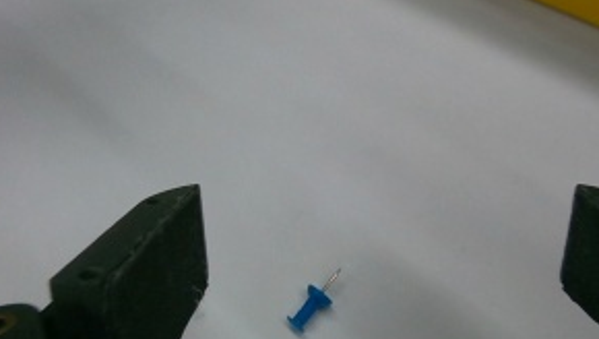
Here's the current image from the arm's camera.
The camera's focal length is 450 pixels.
Question: The surface at column 502, row 298 closer than the white table at column 403, row 87?
Answer: Yes.

Question: The surface at column 129, row 9 closer than the surface at column 234, row 205?
Answer: No.

Question: The small blue pushpin at column 314, row 304 closer than the surface at column 230, row 102?
Answer: Yes.

Question: The surface at column 505, row 306 closer than the surface at column 162, row 313?
Answer: No.

Question: How much distance separates the camera from the surface at column 292, row 247? I need it in inches. Leave out the unit.
Answer: 6.0

Question: Tell me how far it is between the surface at column 129, row 9 and the white table at column 403, row 87. I need it in inches. Leave out the unit.
Answer: 6.2

